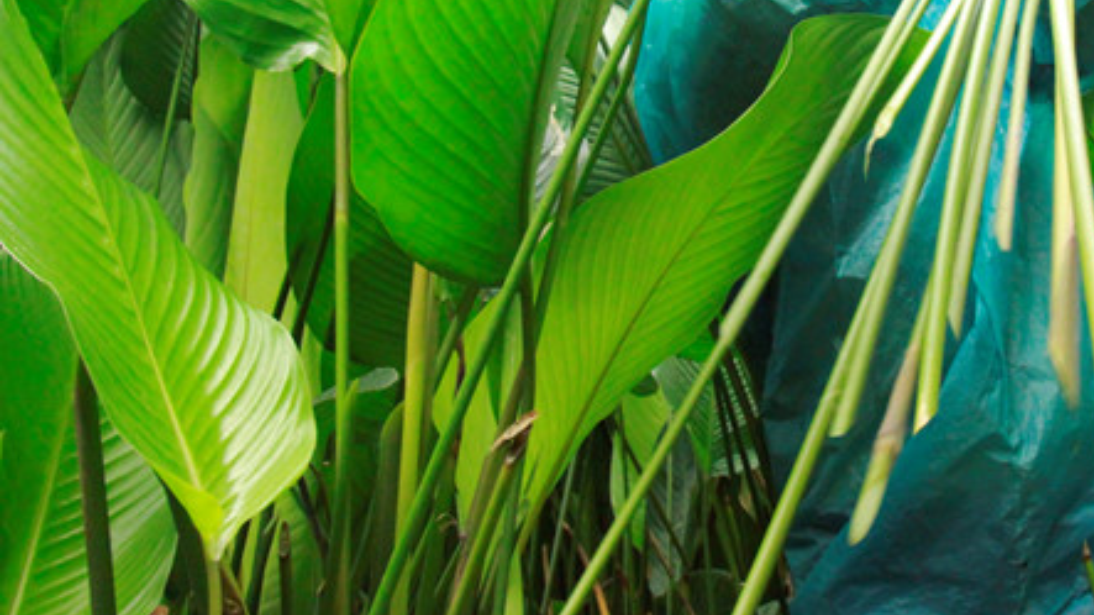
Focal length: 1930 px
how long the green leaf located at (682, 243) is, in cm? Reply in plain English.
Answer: The physical length of the green leaf located at (682, 243) comes to roughly 45.8 centimetres.
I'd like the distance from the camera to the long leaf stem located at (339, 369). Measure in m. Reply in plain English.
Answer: The long leaf stem located at (339, 369) appears at a camera distance of 1.507 metres.
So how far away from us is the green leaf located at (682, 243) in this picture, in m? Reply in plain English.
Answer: The range from the camera to the green leaf located at (682, 243) is 1.611 metres.
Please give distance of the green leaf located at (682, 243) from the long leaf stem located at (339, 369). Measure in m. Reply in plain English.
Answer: Measured in 3D, the distance from the green leaf located at (682, 243) to the long leaf stem located at (339, 369) is 0.296 metres.
